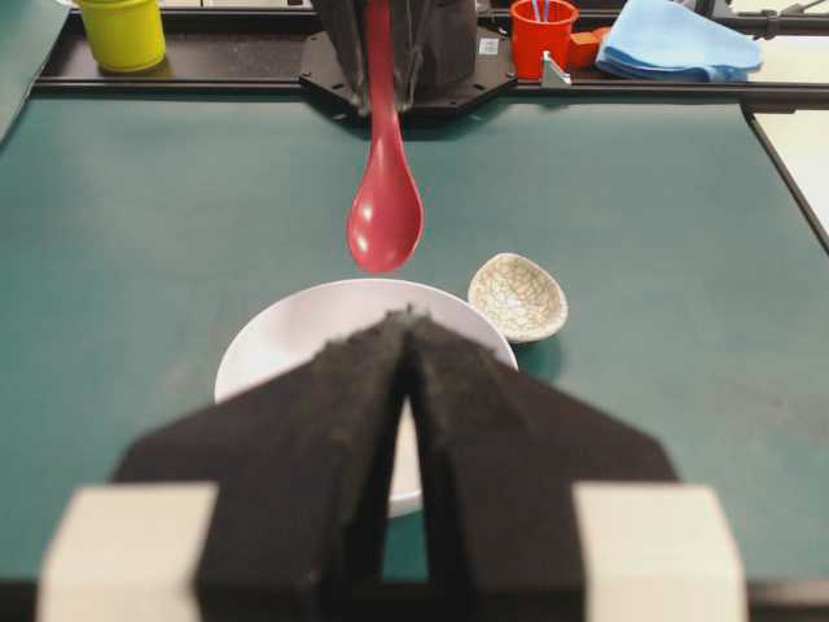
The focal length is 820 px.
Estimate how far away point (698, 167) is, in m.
0.654
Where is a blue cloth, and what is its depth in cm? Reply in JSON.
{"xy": [680, 40], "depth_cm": 80.5}
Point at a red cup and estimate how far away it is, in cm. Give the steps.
Pixel: (542, 35)
Edges: (512, 41), (570, 41)
Apparent size = 570 − 512 = 58 px
Actual size ≈ 5.4 cm
Distance from the camera = focal length × actual size ÷ apparent size = 820 × 5.4 ÷ 58 = 76.3 cm
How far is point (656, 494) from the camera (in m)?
0.060
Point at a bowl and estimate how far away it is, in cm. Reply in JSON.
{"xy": [279, 340], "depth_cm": 47.1}
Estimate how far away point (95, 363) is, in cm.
48.8
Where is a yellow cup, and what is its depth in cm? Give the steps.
Pixel: (124, 33)
Edges: (87, 37), (165, 37)
Apparent size = 165 − 87 = 78 px
Actual size ≈ 7.1 cm
Distance from the camera = focal length × actual size ÷ apparent size = 820 × 7.1 ÷ 78 = 74.6 cm
